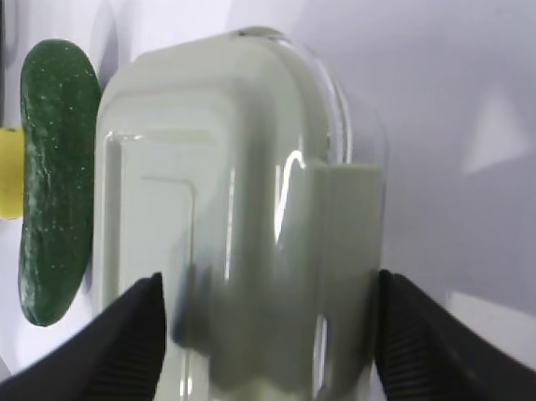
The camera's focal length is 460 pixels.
Q1. If you scatter-plot the objects' pixel coordinates on matplotlib's default y-up axes without inverting them, which of the lemon or the cucumber is plotted higher?
A1. the lemon

Q2. Would taping a card over the left half of the image leave the lemon mostly uncovered?
A2. no

Q3. Which half of the frame is the worse place to drop a tool that must not touch the lemon, left or right?
A3. left

Q4. If the image is read out row by row starting from the top, is the lemon reached before the cucumber?
A4. no

